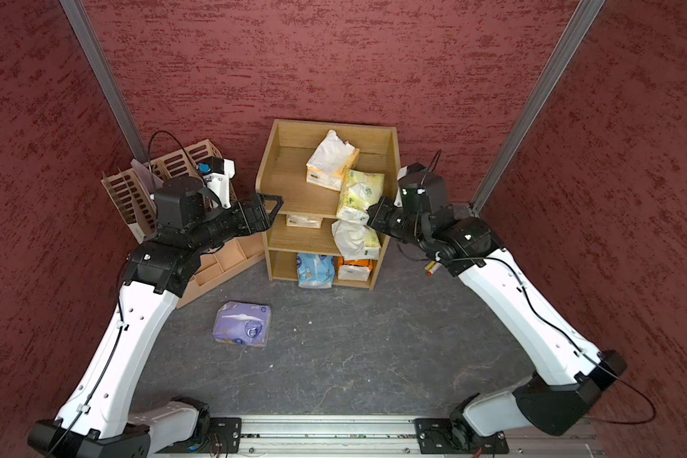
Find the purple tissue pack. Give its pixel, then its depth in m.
(246, 323), 0.863 m
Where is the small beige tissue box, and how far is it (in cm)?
(293, 221), 91.8 cm
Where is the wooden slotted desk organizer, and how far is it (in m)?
(213, 263), 0.982 m
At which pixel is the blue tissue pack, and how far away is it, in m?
(313, 271), 0.969 m
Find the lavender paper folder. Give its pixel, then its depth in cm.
(150, 181), 95.0 cm
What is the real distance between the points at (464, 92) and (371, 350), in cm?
77.2
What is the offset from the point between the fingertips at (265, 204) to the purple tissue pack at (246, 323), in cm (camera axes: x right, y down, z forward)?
-7.5, 29.6, 20.0
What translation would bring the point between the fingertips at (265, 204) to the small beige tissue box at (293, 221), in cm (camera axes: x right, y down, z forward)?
4.7, 2.6, 25.6
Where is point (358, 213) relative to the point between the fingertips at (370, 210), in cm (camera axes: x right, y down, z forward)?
-2.8, 0.7, -0.2
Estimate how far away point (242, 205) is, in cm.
56.0
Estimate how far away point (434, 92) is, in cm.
93.4
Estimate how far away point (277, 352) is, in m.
0.885
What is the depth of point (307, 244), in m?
0.897
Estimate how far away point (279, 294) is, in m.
0.995
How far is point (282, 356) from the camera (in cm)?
87.5
